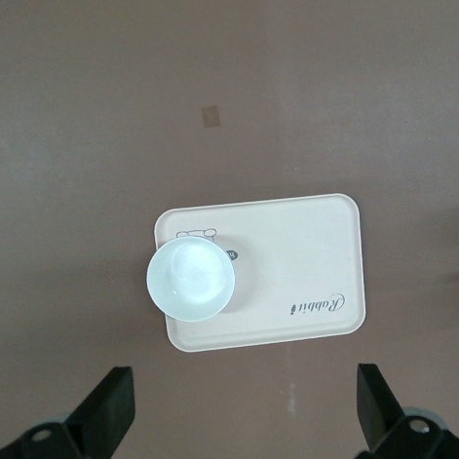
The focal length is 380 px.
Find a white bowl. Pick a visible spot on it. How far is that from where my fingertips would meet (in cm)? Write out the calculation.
Where the fingertips would meet: pixel (247, 372), depth ~ 16.4 cm
White bowl: pixel (191, 278), depth ~ 55.7 cm
Ahead = object depth - fingertip depth = 55.7 - 16.4 = 39.3 cm
Right of the fingertips ~ -10.7 cm
Down from the fingertips ~ 1.0 cm
Total distance = sqrt(ahead**2 + right**2 + down**2) = sqrt(39.3**2 + (-10.7)**2 + 1.0**2) = 40.7 cm
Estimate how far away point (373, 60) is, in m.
0.557
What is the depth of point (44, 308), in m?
0.564
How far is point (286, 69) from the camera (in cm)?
55.0
